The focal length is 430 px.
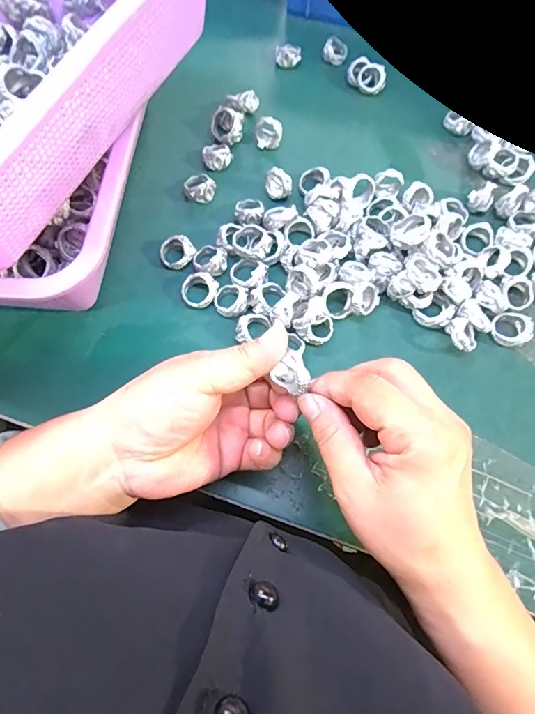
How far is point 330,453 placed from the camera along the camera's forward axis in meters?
0.21

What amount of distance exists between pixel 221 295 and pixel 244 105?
0.20 m

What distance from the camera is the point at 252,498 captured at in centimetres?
28.4

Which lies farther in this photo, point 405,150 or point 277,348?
point 405,150

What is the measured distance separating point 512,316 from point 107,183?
0.30 metres

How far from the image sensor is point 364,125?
41.7 centimetres

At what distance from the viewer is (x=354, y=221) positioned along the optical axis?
1.133ft

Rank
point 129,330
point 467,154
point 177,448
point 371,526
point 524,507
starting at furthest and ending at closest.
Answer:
point 467,154, point 129,330, point 524,507, point 177,448, point 371,526

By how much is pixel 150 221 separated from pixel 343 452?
0.26m

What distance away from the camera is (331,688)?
5.47 inches

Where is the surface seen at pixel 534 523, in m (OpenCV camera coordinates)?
(0.173, 0.108, 0.280)

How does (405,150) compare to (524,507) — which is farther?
(405,150)

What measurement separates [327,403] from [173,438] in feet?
0.26

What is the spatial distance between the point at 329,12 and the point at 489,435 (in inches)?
18.22

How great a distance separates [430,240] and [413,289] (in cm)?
4.0

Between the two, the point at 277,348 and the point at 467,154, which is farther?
the point at 467,154

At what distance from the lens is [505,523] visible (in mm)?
279

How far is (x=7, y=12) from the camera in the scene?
327 mm

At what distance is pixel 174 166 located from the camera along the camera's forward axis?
15.33 inches

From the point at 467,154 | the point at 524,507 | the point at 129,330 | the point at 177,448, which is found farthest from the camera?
the point at 467,154

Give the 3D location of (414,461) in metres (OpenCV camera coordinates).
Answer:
(0.064, 0.045, 0.186)

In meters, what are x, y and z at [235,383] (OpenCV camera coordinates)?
(-0.016, 0.013, 0.217)

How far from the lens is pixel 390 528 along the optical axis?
19.0 centimetres
